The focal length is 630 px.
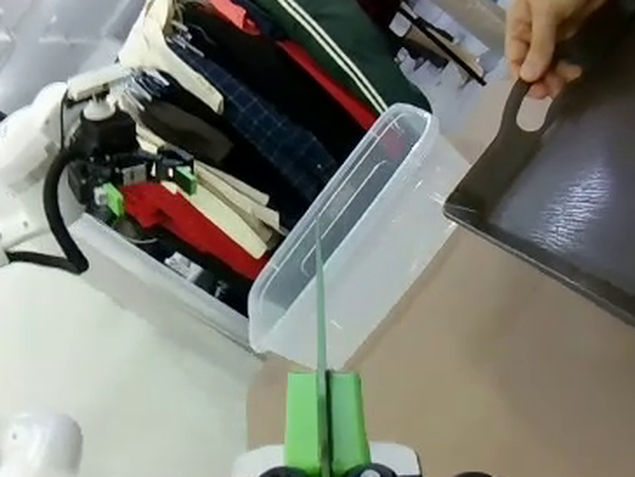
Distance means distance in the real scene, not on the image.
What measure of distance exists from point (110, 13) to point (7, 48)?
1.835 m

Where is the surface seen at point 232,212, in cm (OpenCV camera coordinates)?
(-26.6, -8.2, 197.4)

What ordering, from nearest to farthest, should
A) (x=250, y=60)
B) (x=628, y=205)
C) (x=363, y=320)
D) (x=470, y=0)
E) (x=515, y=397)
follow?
1. (x=628, y=205)
2. (x=515, y=397)
3. (x=363, y=320)
4. (x=250, y=60)
5. (x=470, y=0)

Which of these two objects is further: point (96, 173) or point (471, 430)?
point (96, 173)

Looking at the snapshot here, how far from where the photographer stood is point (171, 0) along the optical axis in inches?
70.64

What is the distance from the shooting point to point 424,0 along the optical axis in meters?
3.181

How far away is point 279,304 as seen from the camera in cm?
84.9

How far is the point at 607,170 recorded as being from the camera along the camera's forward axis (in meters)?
0.436

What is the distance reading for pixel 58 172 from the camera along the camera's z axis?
731 millimetres

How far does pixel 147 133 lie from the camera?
6.095ft

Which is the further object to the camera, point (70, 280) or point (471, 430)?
point (70, 280)

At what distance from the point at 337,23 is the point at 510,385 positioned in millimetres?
1427

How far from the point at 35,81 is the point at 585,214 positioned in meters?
5.102

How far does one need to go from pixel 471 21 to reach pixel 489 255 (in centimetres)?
256.9

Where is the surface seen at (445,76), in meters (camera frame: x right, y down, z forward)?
(0.746, -0.943, 3.540)

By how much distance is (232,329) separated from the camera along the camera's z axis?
7.434ft

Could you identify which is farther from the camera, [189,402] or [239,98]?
[189,402]

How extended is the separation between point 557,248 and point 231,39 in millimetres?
1472

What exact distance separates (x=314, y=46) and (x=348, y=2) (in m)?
0.190

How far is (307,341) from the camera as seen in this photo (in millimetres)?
691

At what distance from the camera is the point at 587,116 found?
0.502 meters

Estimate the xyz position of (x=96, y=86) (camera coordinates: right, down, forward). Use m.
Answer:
(-0.260, -0.179, 0.699)

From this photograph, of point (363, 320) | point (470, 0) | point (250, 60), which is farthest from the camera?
point (470, 0)
